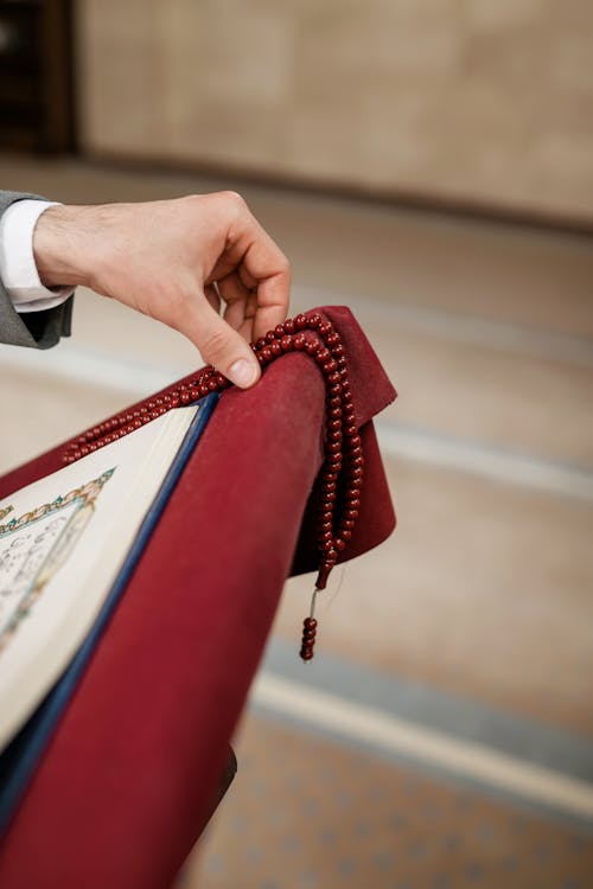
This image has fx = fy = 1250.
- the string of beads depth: 77 cm.
